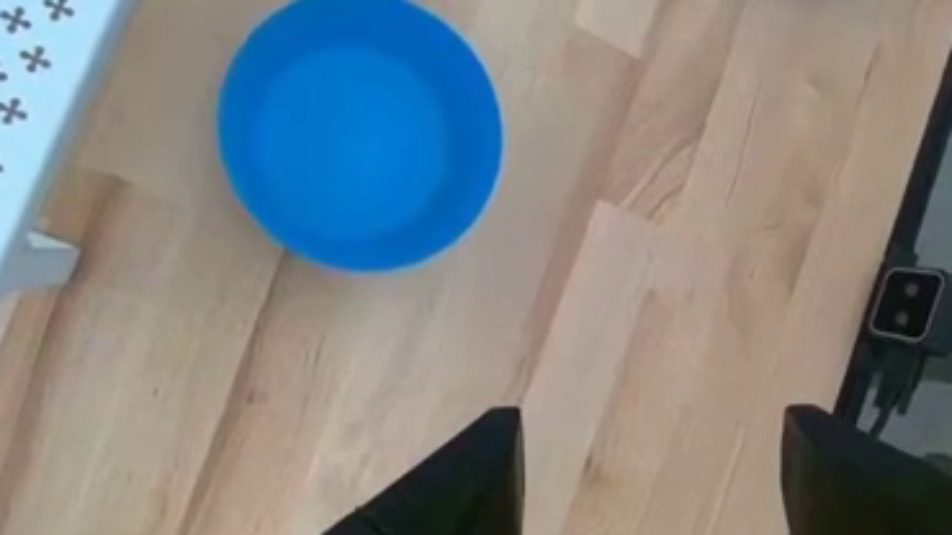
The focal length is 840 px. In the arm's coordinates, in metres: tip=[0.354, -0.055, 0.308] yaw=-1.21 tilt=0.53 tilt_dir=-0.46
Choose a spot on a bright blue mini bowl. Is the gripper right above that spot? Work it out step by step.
Bright blue mini bowl: pixel (361, 117)
Going straight down, the gripper lands at: (350, 349)
Error right in the image: about 0.005 m
Error up in the image: about 0.112 m
Image right, in the arm's axes = (cos(yaw), sin(yaw)) = (cos(-1.21), sin(-1.21)) = (0.353, -0.936)
Image up, in the arm's axes = (-sin(yaw), cos(yaw)) = (0.936, 0.353)
Move = error right * image right + error up * image up = 0.005 * (0.353, -0.936) + 0.112 * (0.936, 0.353) = (0.107, 0.035) m
Target = tip + move = (0.354, -0.055) + (0.107, 0.035) = (0.461, -0.020) m
Length of the move = sqrt(0.107^2 + 0.035^2) = 0.113 m
Lined up (within 0.02 m)? 0.113 >= 0.02, so no
